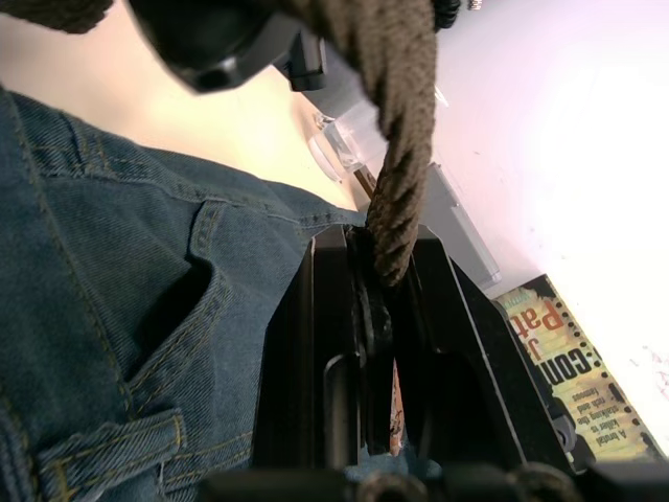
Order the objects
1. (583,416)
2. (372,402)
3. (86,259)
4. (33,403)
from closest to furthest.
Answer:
(372,402), (33,403), (86,259), (583,416)

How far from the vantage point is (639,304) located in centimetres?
61.7

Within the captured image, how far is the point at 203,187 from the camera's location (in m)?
0.27

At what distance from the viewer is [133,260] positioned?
18.2 cm

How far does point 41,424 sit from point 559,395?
2.047 feet

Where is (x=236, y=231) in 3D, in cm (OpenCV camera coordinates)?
(-6.6, -0.9, 28.2)

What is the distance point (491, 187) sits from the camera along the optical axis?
0.72m

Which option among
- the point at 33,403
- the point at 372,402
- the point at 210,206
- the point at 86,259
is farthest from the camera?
the point at 210,206

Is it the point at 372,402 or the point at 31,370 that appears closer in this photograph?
the point at 372,402

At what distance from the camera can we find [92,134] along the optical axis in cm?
19.5

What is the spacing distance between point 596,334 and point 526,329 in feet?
0.38

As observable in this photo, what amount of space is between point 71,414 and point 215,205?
16.8 cm

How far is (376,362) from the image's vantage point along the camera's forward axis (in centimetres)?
6.2

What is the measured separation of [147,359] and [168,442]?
32 mm

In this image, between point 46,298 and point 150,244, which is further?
point 150,244

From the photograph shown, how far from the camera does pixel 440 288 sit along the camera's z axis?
64 mm

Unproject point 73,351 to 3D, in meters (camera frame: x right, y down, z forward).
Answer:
(-0.086, 0.036, 0.135)

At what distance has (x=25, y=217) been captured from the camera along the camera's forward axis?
143 mm

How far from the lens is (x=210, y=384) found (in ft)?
0.59

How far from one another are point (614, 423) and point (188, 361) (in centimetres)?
58.9

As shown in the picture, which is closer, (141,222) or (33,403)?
(33,403)

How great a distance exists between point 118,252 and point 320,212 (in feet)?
0.90

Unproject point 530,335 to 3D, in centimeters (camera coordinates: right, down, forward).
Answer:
(29.8, 13.7, 60.9)
